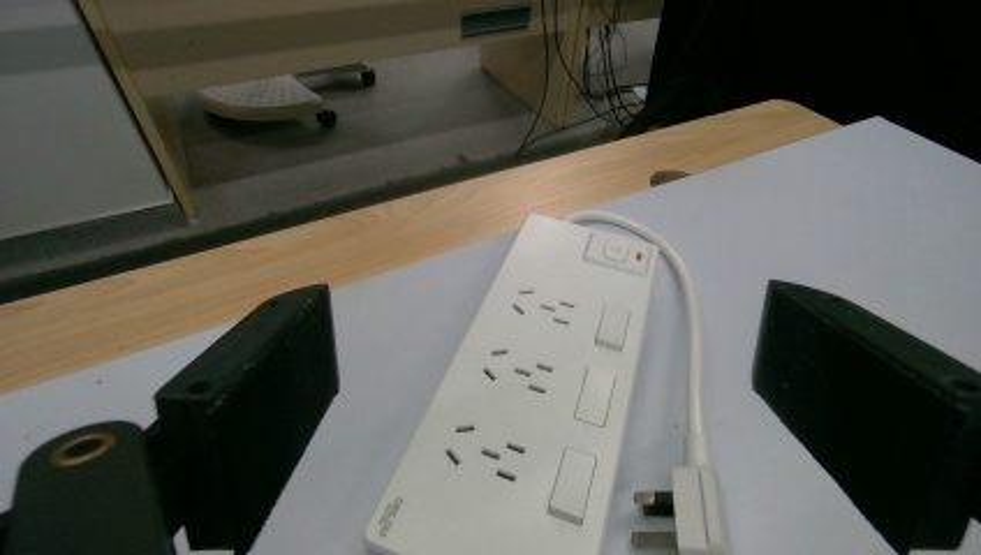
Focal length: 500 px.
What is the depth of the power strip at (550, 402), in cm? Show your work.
Physical size ~ 8.4 cm
Edges: (443, 381), (624, 417)
Size in pixels = sqrt((624 - 443)**2 + (417 - 381)**2) = 185 px
Depth = focal length * physical size / size in pixels = 500 * 8.4 / 185 = 22.7 cm
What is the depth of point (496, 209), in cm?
40.7
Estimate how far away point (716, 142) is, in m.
0.496
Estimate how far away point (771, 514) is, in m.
0.222
